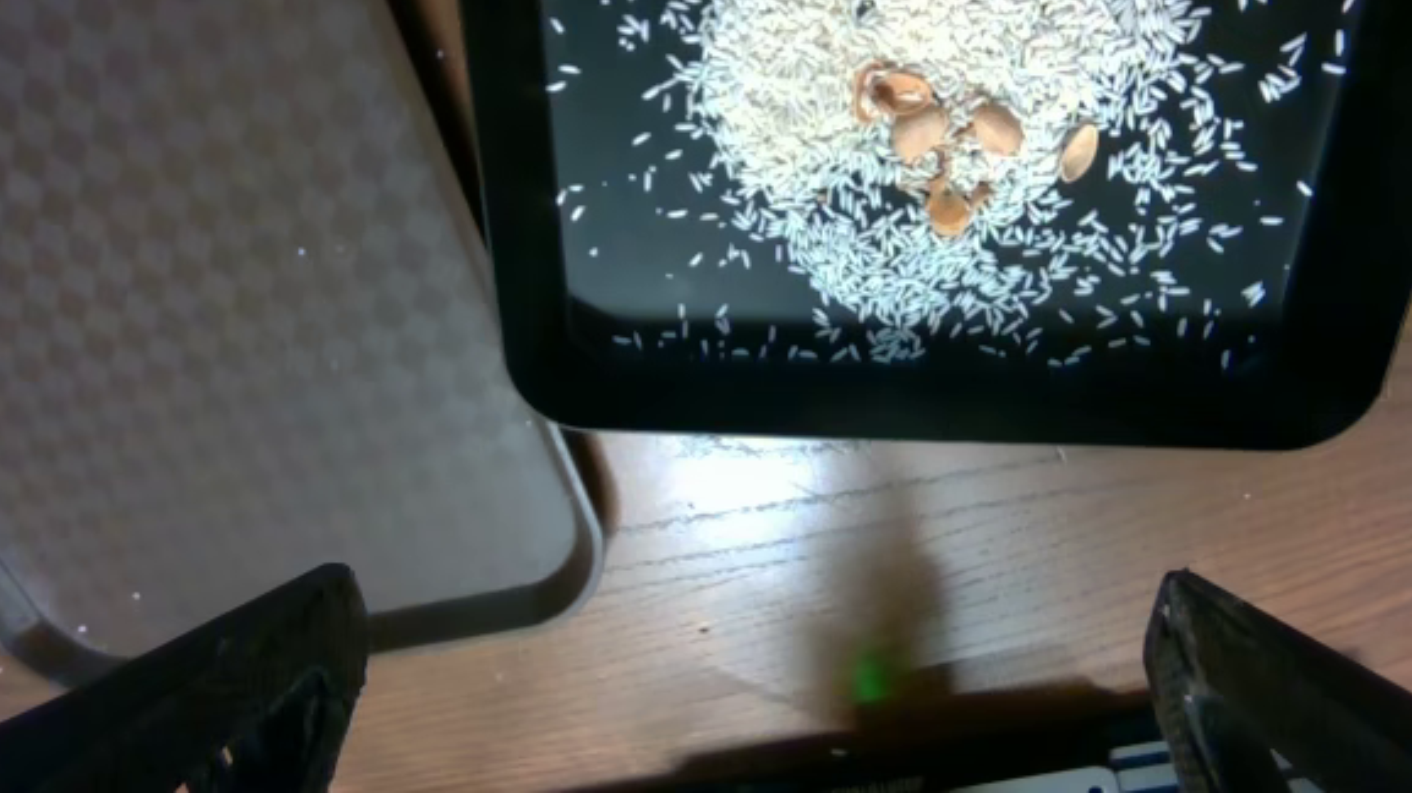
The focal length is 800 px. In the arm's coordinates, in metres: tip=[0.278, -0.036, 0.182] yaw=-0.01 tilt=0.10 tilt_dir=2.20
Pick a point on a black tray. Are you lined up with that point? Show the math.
Black tray: at (1371, 130)
Where the gripper would land: (781, 258)
Error right in the picture ≈ 0.177 m
Error up in the picture ≈ 0.046 m
Picture right, in the arm's axes = (cos(yaw), sin(yaw)) = (cos(-0.01), sin(-0.01)) = (1.000, -0.010)
Picture up, in the arm's axes = (-sin(yaw), cos(yaw)) = (0.010, 1.000)
Move = error right × picture right + error up × picture up = 0.177 × (1.000, -0.010) + 0.046 × (0.010, 1.000) = (0.177, 0.044) m
Target = tip + move = (0.278, -0.036) + (0.177, 0.044) = (0.455, 0.008) m
Length of the move = √(0.177² + 0.044²) = 0.182 m
Lined up (within 0.02 m)? 0.182 ≥ 0.02, so no
